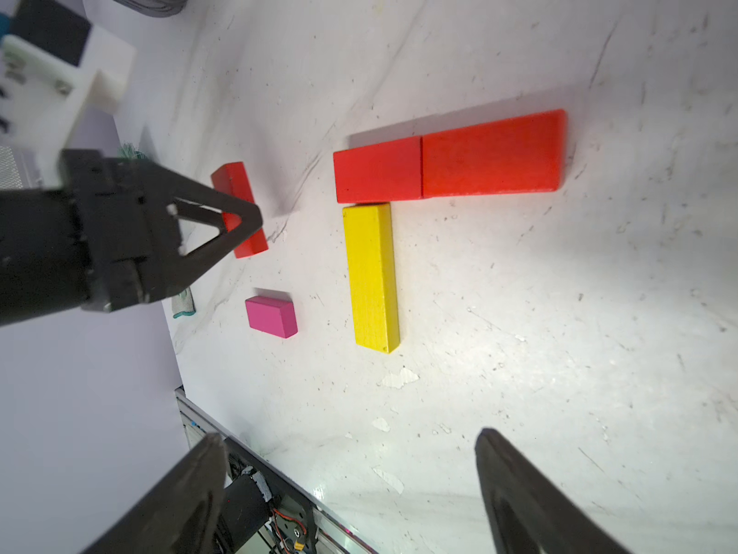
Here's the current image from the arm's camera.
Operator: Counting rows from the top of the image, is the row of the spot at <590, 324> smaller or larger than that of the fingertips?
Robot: Smaller.
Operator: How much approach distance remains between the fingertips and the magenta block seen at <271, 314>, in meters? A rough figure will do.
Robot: 0.18 meters.
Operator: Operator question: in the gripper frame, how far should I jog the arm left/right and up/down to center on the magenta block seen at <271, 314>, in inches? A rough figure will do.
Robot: 3 inches to the left / 3 inches down.
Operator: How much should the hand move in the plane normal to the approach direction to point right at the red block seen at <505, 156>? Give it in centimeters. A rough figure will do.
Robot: 7 centimeters to the right / 7 centimeters up.
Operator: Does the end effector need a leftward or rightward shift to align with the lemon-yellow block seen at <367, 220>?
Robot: Right.
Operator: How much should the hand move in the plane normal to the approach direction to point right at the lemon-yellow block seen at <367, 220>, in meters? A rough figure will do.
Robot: 0.01 meters to the right / 0.03 meters up.
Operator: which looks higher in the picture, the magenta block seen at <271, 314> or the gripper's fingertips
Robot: The magenta block seen at <271, 314>.
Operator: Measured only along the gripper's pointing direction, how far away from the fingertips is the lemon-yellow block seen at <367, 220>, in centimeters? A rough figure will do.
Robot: 12 centimeters.
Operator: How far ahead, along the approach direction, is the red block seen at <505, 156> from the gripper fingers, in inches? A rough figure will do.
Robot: 3 inches.
